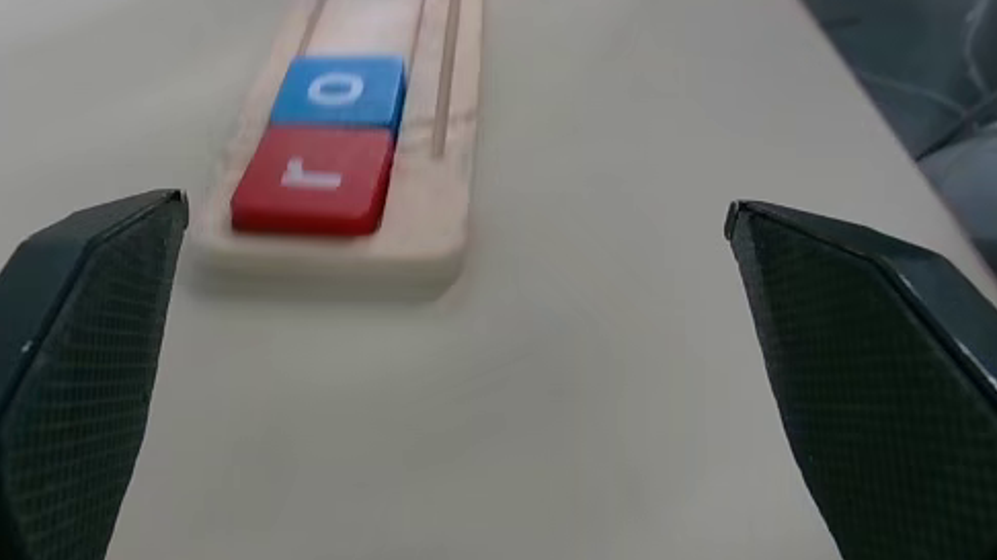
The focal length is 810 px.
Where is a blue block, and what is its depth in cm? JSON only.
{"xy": [327, 89], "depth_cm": 20.7}
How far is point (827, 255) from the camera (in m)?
0.081
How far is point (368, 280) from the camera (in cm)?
17.2
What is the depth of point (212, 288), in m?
0.174
